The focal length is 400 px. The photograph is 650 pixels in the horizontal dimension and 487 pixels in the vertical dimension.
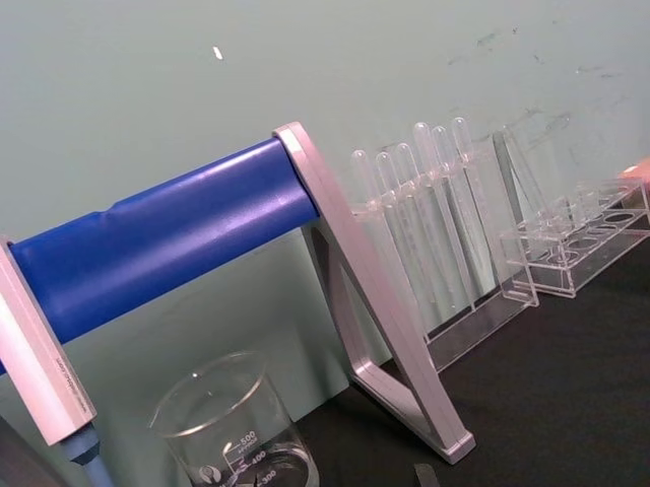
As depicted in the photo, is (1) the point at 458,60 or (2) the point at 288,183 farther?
(1) the point at 458,60

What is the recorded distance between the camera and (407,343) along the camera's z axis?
32.1cm

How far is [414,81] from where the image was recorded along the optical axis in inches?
20.43

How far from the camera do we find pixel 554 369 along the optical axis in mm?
385

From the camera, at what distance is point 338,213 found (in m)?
0.301

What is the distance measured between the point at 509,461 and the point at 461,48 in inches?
19.40

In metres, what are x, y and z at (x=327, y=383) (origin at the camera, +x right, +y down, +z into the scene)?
(0.001, 0.180, 0.493)

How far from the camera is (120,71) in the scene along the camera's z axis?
39.7 cm

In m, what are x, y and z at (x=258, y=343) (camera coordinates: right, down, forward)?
(-0.078, 0.122, 0.459)

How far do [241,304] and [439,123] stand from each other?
13.64 inches

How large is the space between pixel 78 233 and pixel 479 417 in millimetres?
361

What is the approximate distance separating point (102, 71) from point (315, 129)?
227 millimetres

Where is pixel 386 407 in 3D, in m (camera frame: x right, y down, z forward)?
(0.060, 0.171, 0.401)

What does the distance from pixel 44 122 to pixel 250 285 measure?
0.839 ft

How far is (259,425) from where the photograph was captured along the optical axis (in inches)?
12.21

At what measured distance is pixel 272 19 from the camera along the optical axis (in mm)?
447

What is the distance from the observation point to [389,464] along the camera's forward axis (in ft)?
1.185

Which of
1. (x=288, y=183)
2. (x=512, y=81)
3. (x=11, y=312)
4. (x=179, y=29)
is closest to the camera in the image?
(x=11, y=312)

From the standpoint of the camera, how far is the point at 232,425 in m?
0.302

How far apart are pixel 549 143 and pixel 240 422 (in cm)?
58.9

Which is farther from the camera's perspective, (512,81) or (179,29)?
(512,81)

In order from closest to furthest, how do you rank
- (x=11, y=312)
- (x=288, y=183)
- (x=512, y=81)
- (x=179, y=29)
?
(x=11, y=312)
(x=288, y=183)
(x=179, y=29)
(x=512, y=81)

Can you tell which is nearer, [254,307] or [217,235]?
[217,235]
